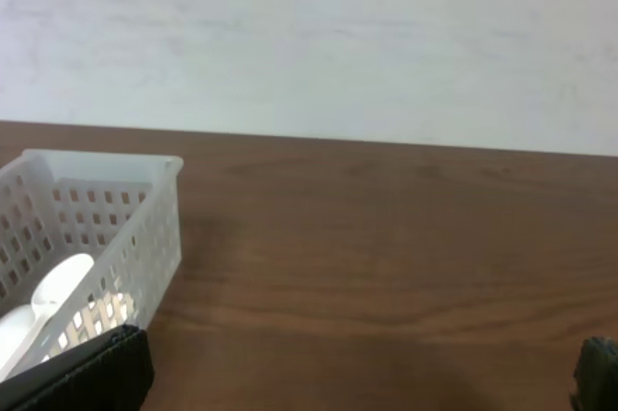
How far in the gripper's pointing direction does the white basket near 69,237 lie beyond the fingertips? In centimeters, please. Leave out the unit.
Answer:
25.3
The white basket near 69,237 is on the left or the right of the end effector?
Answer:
left
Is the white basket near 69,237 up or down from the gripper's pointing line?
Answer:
down
